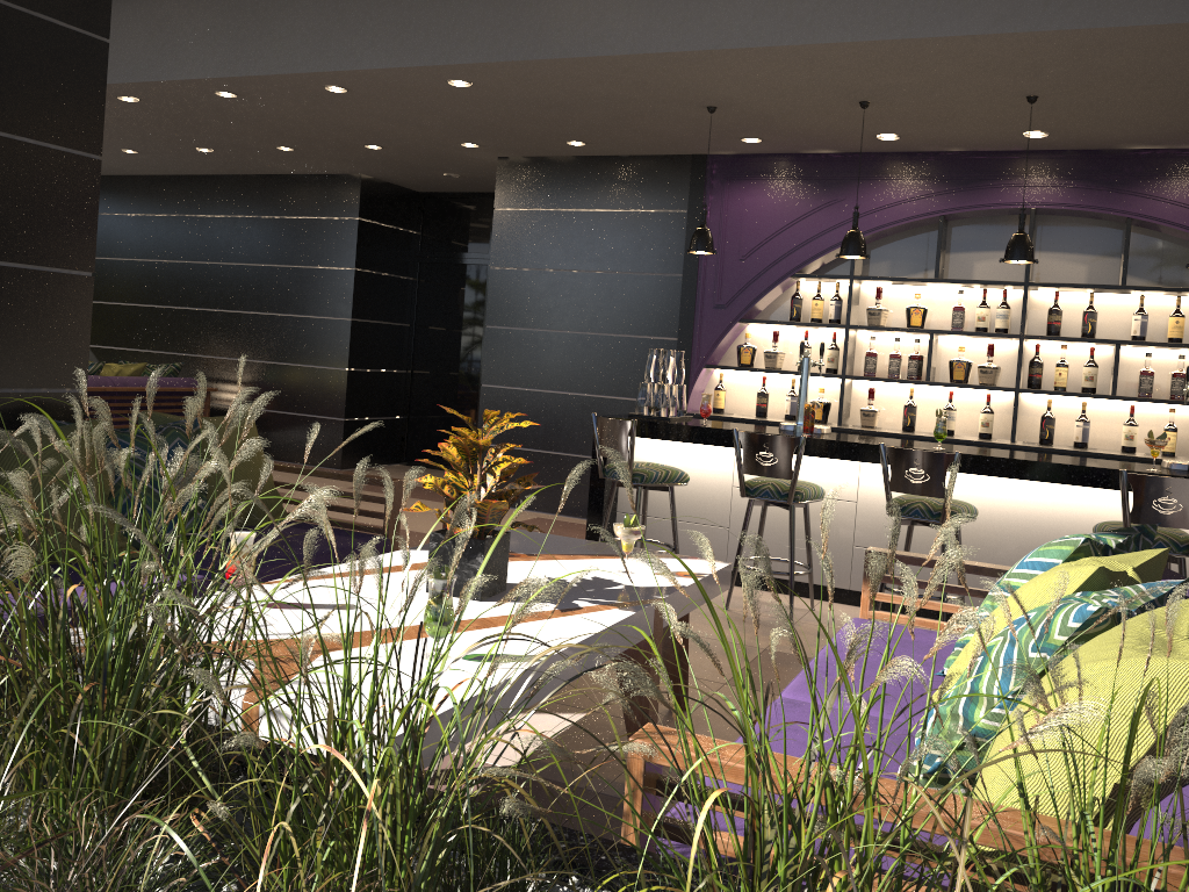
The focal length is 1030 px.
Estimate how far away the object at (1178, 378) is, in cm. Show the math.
Edges: (1180, 354), (1176, 401)
Actual size ≈ 28.9 cm
Size in pixels = √((1180 - 1176)² + (401 - 354)²) = 47 px
Depth = focal length × actual size / size in pixels = 1030 × 28.9 / 47 = 633.3 cm
